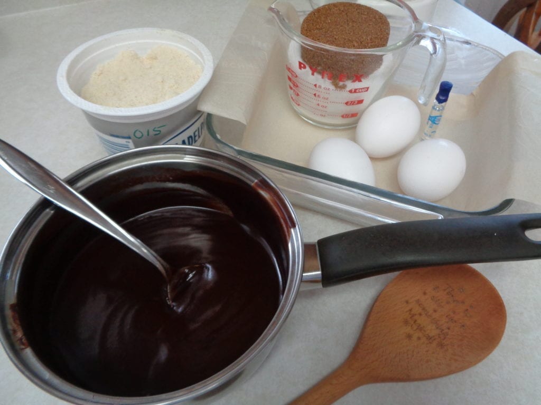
> Give me the range from the camera to the glass baking dish.
A. 16.3 centimetres B. 33.9 centimetres C. 70.8 centimetres
B.
> Please give distance of the white egg at x=431, y=170 from the melted chocolate in saucepan at x=138, y=313.
A. 6.1 centimetres B. 21.9 centimetres C. 11.6 centimetres D. 3.2 centimetres
B.
> distance from the white plastic tub at x=144, y=117 to the glass baking dish at x=337, y=189?
A. 13.6 centimetres B. 7.1 centimetres C. 25.8 centimetres
A.
> What's the z-distance of the white plastic tub from the camera?
A. 15.7 centimetres B. 32.2 centimetres
B.
> For this image, determine the depth of the white egg at x=431, y=170.
A. 59.6 centimetres B. 35.4 centimetres C. 100.5 centimetres D. 169.4 centimetres
B.
> Estimate how far from the lens the melted chocolate in saucepan is.
A. 7.4 centimetres B. 28.3 centimetres C. 14.5 centimetres
B.
> If you measured from the camera, would pixel x=145, y=324 or the measuring cup handle at x=435, y=60 be closer?
A. the measuring cup handle at x=435, y=60 B. pixel x=145, y=324
B.
